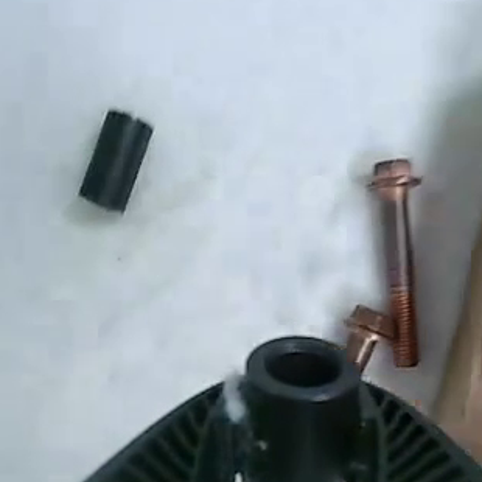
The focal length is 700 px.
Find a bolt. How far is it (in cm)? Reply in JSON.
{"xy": [392, 182], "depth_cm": 24.8}
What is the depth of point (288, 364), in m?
0.13
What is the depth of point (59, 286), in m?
0.27
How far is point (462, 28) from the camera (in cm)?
26.5
